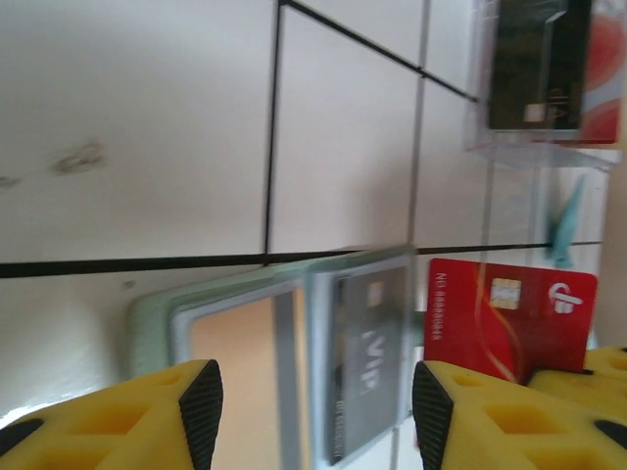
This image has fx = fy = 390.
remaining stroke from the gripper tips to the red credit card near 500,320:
4.3 cm
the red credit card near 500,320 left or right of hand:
right
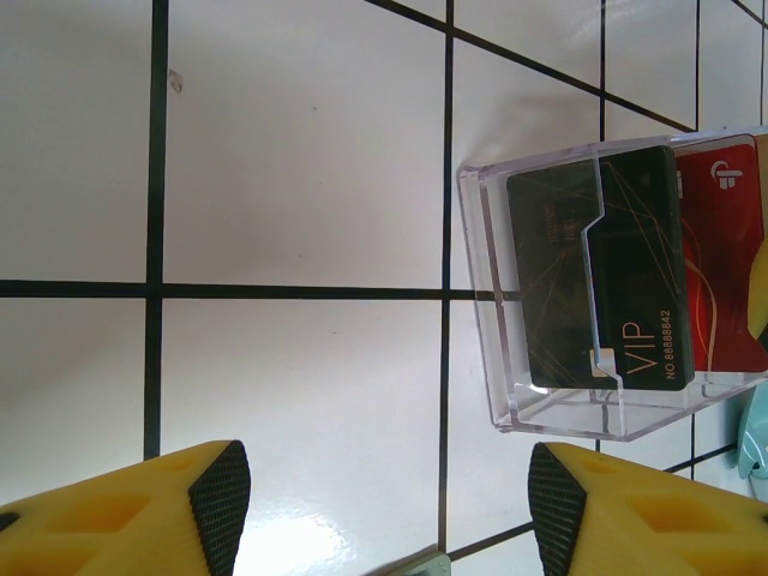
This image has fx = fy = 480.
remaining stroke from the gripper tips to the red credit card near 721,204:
10.2 cm
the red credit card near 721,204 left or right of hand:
right
